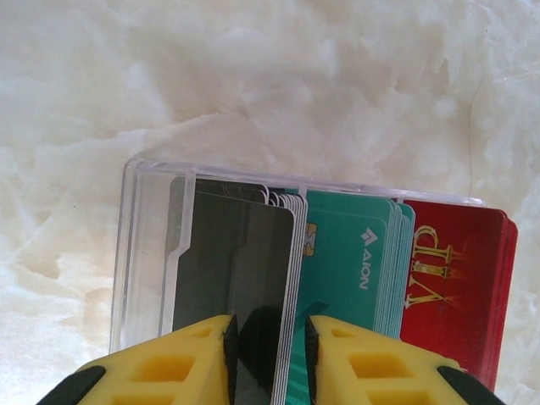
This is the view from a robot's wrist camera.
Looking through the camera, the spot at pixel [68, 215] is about 0.123 m away.
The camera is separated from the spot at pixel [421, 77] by 0.182 m.
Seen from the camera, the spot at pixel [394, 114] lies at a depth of 0.177 m.
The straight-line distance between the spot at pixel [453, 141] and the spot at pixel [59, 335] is 0.218 m.
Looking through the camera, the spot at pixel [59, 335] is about 0.125 m away.
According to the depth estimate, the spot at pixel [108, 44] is 0.124 m from the camera.
